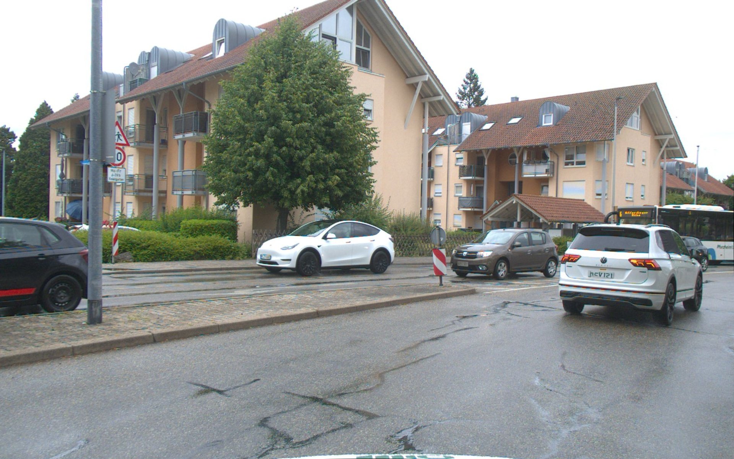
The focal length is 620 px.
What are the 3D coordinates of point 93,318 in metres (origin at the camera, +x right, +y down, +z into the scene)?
(-3.60, 1.14, 7.96)

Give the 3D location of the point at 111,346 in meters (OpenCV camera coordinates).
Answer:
(-2.95, 1.30, 6.97)

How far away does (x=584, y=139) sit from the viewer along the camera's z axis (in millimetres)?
48168

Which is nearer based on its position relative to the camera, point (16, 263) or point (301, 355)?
point (301, 355)

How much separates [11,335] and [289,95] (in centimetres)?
1727

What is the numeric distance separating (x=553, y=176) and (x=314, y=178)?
33153 mm

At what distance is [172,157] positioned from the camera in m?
36.1

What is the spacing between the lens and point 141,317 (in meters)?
8.42

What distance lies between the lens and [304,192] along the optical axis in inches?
897

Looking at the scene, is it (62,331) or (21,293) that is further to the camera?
(21,293)

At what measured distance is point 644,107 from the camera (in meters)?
53.3

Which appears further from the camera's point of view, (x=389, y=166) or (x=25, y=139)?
(x=25, y=139)

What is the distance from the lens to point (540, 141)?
51284 mm

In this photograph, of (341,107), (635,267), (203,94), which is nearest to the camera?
(635,267)

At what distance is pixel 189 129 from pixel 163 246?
12616 millimetres

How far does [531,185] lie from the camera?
5416 centimetres

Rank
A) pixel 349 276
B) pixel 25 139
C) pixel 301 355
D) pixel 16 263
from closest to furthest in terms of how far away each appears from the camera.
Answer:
1. pixel 301 355
2. pixel 16 263
3. pixel 349 276
4. pixel 25 139

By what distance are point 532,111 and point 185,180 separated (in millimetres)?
36544

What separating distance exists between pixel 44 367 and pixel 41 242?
498cm

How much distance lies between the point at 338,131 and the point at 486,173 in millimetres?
34480

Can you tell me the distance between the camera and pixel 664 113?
52.9 meters

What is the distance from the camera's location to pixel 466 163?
190 feet

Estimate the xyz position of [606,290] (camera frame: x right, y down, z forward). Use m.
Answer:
(3.81, 1.01, 10.10)
